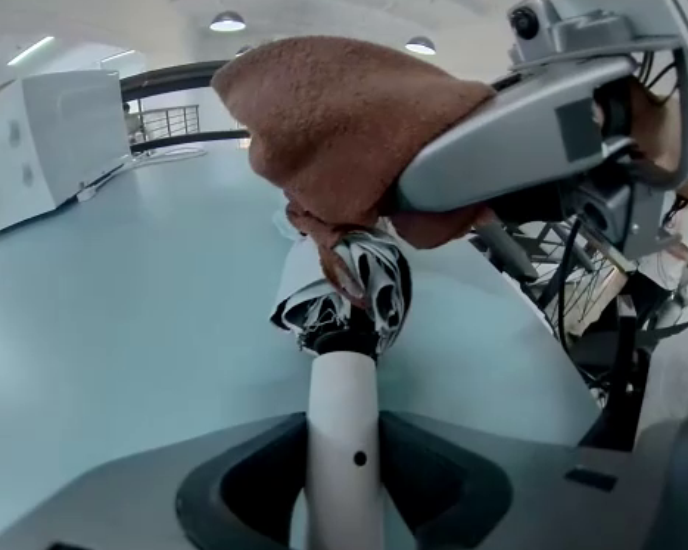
Between point (221, 412) and the white handle at pixel (346, 407), what's the distance?
6.9 cm.
I'm trying to figure out if point (486, 335) or the white handle at pixel (346, 407) is closer to the camera. Which?
The white handle at pixel (346, 407).
Distance of the cloth at pixel (344, 112) from camera < 4 cm? True or false?
False.
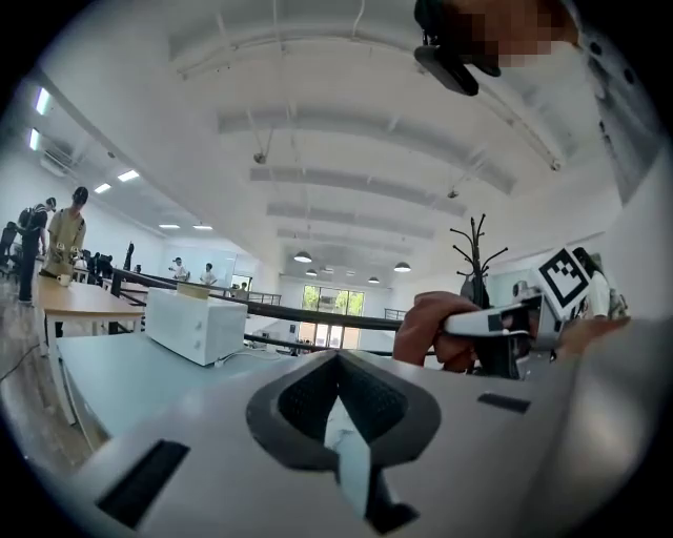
Between the coat stand at pixel (477, 252) and point (320, 215), what's the distance?
419.7 cm.
I'm trying to figure out if point (197, 255) or the white box at pixel (195, 325) is closer to the camera. Which?
The white box at pixel (195, 325).
Distance of point (320, 215) from camera < 600 cm? True or false?
True.
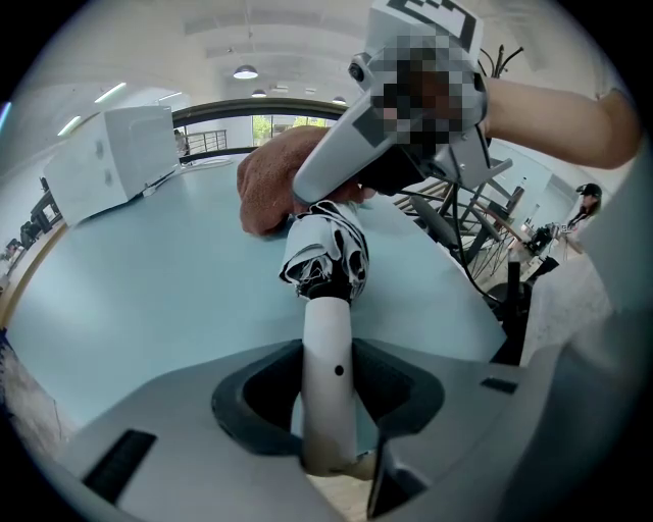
Between the cloth at pixel (270, 185) and the folded black-and-white umbrella at pixel (330, 256), what's the distance?
7.1 cm.
I'm trying to figure out if point (294, 164) or point (332, 137) is closer to the camera. Which?
Point (332, 137).
Distance of the cloth at pixel (270, 185) from camera < 7 cm? True or false?
False.
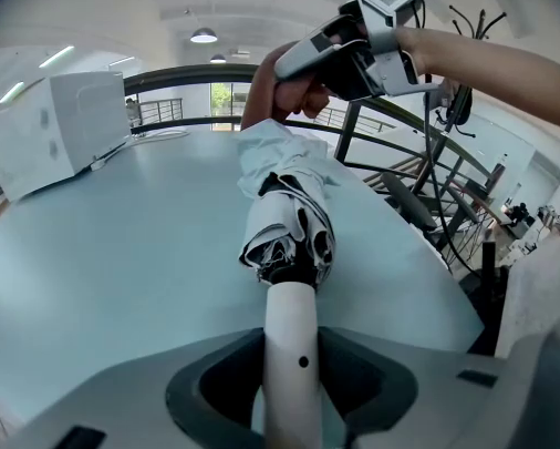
Between the bunched canopy at pixel (290, 220) and the cloth at pixel (281, 157), what's the distance?
9.3 cm.
I'm trying to figure out if the cloth at pixel (281, 157) or the bunched canopy at pixel (290, 220) is closer to the camera. Which?
The bunched canopy.
Distance of point (371, 130) from camera < 990 cm? True or false?
True.
